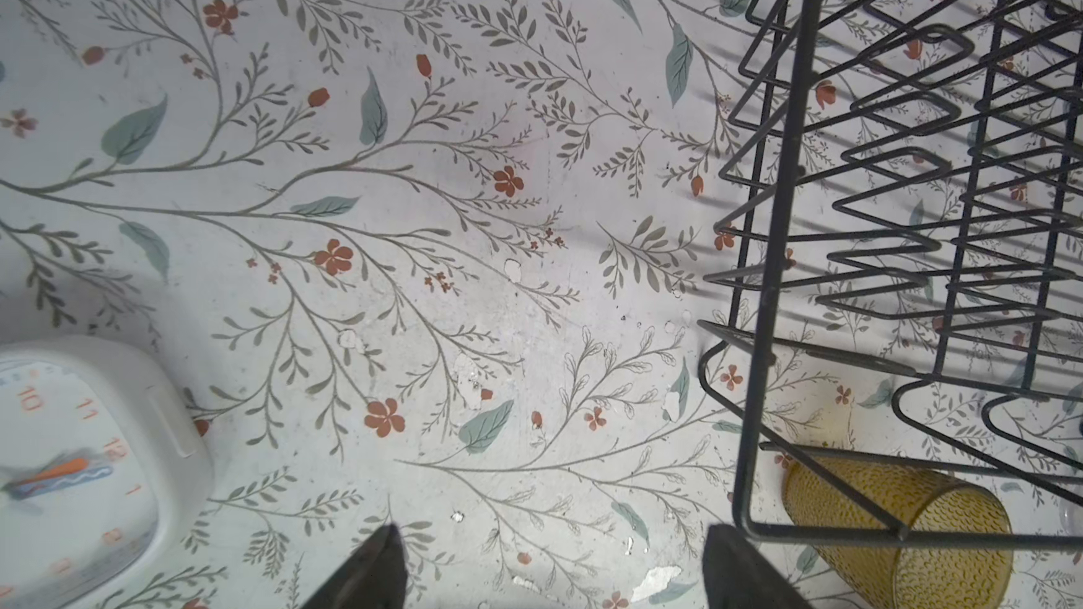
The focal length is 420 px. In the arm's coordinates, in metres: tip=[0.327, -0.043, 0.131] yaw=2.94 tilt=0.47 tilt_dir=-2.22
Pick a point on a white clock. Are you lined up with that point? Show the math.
White clock: pixel (83, 460)
Going straight down, the gripper lands at: (516, 405)
Offset right in the image ≈ -0.161 m
Offset up in the image ≈ -0.002 m
Image right, in the arm's axes = (cos(yaw), sin(yaw)) = (cos(2.94), sin(2.94)) = (-0.980, 0.200)
Image up, in the arm's axes = (-sin(yaw), cos(yaw)) = (-0.200, -0.980)
Move = offset right × image right + offset up × image up = -0.161 × (-0.980, 0.200) + (-0.002) × (-0.200, -0.980) = (0.158, -0.030) m
New position = tip + move = (0.327, -0.043) + (0.158, -0.030) = (0.485, -0.073) m
Length of the move = √(0.158² + (-0.030)²) = 0.161 m
Lined up (within 0.02 m)? 0.161 ≥ 0.02, so no
